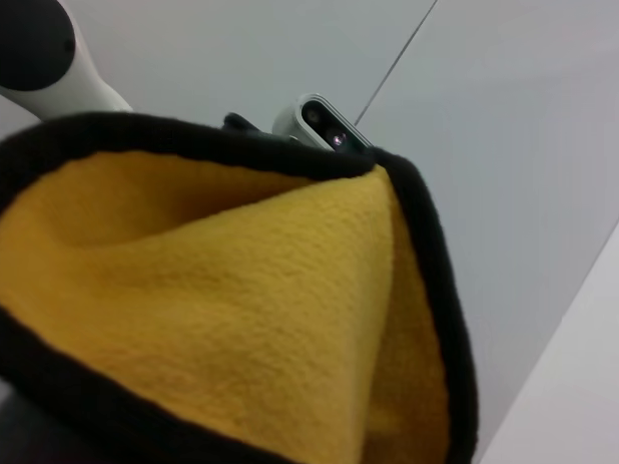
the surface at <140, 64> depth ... 65.7 centimeters
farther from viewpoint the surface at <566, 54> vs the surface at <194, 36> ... the surface at <566, 54>
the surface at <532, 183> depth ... 83.3 centimeters
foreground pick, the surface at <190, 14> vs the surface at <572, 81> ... the surface at <190, 14>
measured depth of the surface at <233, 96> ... 69.1 centimeters
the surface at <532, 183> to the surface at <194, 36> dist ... 48.3 centimeters
